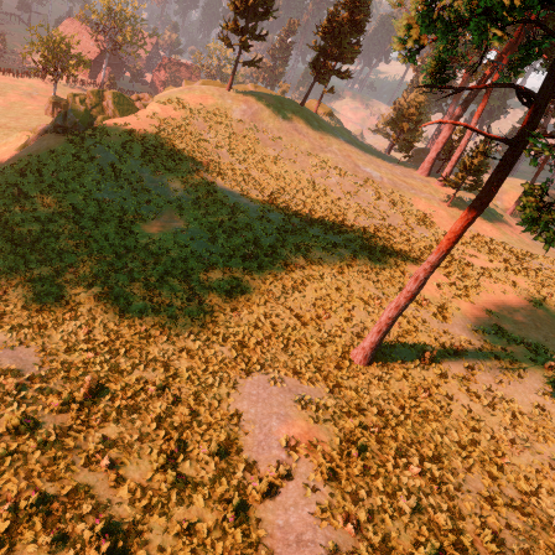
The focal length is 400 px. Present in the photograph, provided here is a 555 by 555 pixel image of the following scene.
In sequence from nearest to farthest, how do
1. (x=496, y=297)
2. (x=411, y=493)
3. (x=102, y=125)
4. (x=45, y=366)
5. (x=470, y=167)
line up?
(x=411, y=493) < (x=45, y=366) < (x=496, y=297) < (x=102, y=125) < (x=470, y=167)

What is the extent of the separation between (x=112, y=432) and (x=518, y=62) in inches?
677

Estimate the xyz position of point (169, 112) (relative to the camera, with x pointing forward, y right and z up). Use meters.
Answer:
(33.87, -9.94, 15.15)

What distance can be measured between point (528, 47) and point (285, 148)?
26.9 m

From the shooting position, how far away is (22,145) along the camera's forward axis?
2902 cm

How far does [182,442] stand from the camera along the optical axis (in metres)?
11.9

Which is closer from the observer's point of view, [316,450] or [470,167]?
[316,450]

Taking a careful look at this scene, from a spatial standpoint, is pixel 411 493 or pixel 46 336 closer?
pixel 411 493

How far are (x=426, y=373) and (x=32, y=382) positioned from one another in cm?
1527

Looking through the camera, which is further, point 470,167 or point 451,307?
point 470,167

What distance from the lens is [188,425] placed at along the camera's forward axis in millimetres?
12911

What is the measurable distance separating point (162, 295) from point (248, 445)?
9210mm

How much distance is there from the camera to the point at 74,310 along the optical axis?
57.3 ft

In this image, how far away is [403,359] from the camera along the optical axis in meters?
18.6

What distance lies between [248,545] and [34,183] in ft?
79.9

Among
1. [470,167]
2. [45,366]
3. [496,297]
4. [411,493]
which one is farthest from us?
[470,167]

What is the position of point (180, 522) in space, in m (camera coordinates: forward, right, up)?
(9.78, -2.33, -5.63)

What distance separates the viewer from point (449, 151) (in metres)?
50.8

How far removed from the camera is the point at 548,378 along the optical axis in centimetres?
1857

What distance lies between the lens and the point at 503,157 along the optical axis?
12.3 m

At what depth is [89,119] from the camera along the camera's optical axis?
2838cm

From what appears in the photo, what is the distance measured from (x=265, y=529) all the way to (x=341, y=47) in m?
42.3

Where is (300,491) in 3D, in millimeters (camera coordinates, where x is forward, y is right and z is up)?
(11188, 514, -5488)
